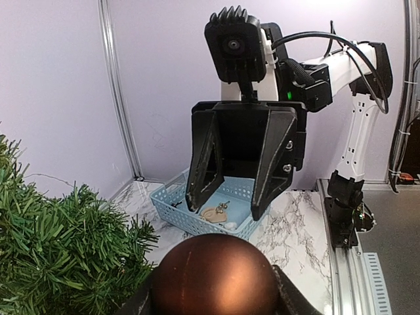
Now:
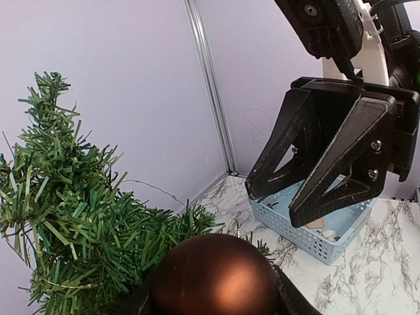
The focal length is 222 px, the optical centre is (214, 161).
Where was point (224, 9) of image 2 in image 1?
[134, 19]
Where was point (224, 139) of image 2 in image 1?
[129, 145]
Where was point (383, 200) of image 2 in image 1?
[284, 192]
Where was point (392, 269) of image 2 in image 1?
[297, 251]
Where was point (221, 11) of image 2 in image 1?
[131, 20]
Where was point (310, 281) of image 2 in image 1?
hidden
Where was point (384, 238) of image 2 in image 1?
[287, 225]
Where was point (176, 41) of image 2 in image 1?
[86, 48]
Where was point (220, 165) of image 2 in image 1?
[126, 171]
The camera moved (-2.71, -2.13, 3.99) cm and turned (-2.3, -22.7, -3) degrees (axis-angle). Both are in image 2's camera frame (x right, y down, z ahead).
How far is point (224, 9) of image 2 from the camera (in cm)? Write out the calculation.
In image 1: (134, 19)
Lens distortion: too large to triangulate
Depth by eye ≈ 63.9 cm
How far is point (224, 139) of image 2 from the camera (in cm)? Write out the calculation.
In image 1: (129, 145)
Lens distortion: too large to triangulate
Depth by eye ≈ 89.4 cm
